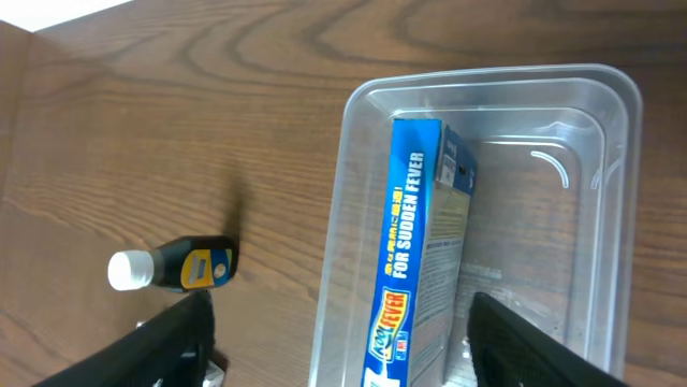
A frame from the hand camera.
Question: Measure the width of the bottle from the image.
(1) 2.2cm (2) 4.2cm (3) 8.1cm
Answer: 2

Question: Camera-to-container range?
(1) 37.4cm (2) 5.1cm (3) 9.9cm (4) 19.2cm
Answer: 4

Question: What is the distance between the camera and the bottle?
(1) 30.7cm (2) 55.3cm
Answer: 1

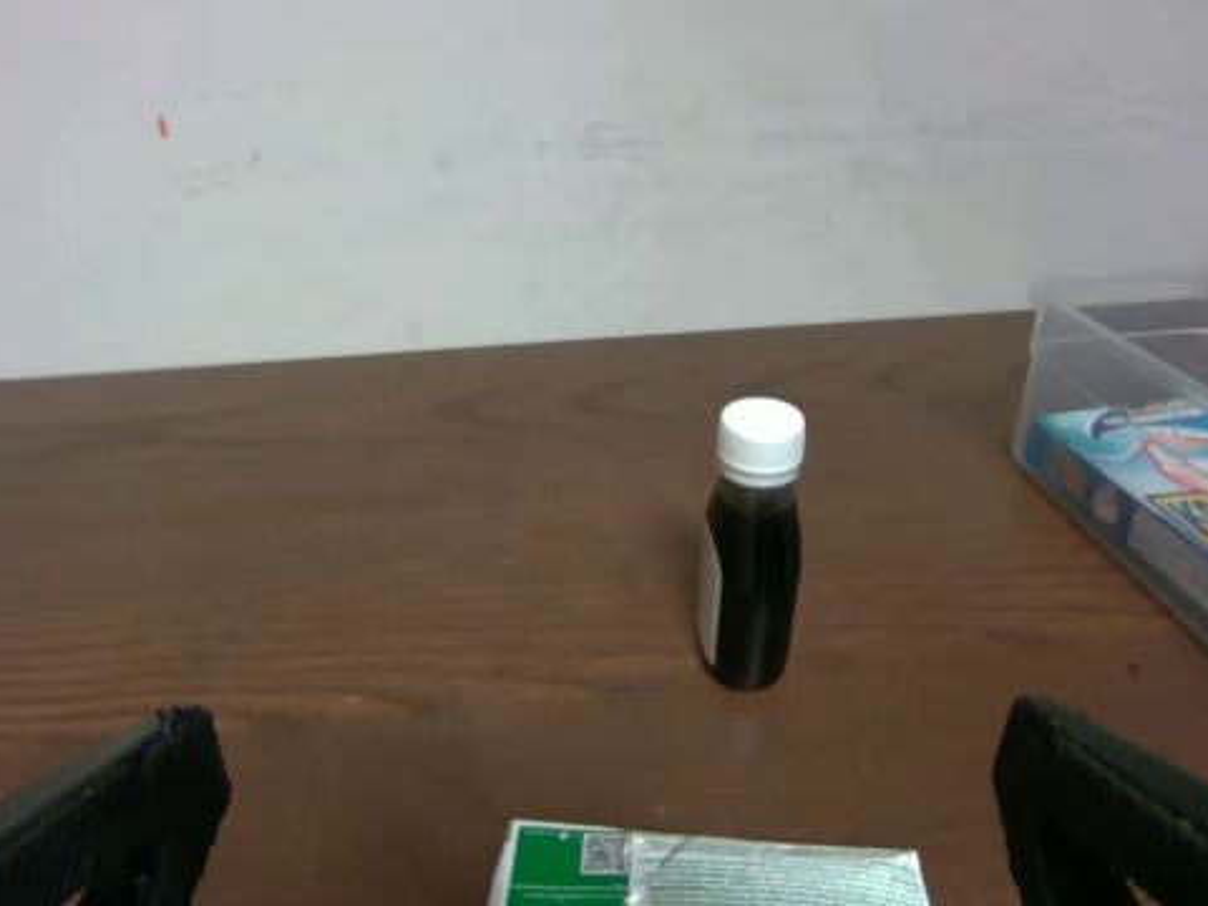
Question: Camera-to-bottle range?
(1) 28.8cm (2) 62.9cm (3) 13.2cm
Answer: 1

